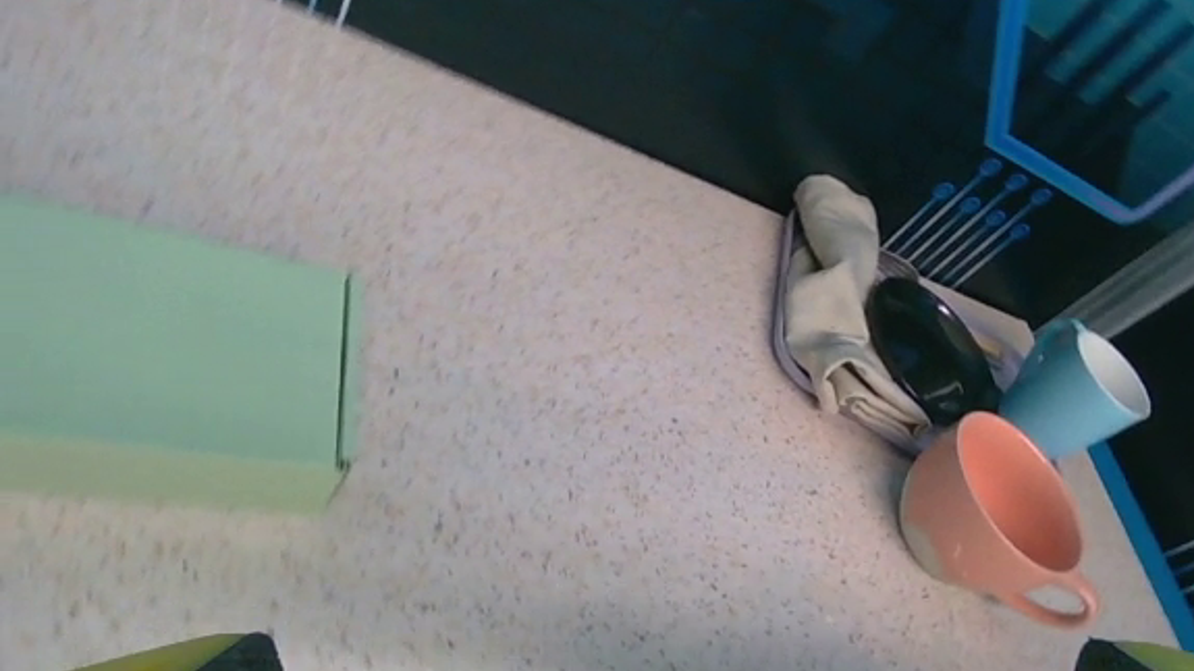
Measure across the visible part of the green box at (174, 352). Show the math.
Real size: about 10.9 cm
Edge pixels: (164, 499), (183, 236)
Size in pixels = sqrt((183 - 164)^2 + (499 - 236)^2) = 264 px
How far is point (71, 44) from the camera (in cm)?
40.6
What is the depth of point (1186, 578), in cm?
75.1
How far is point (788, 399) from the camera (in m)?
0.570
